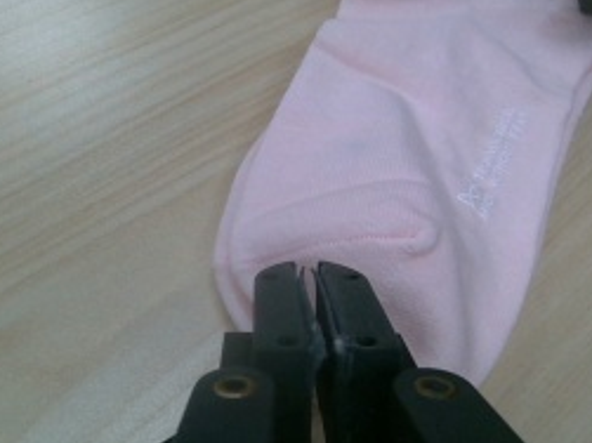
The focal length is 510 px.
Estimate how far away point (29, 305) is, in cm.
12.2
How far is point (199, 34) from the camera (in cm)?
16.8
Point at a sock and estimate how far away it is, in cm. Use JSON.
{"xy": [395, 184], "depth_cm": 12.8}
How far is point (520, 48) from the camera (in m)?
0.177
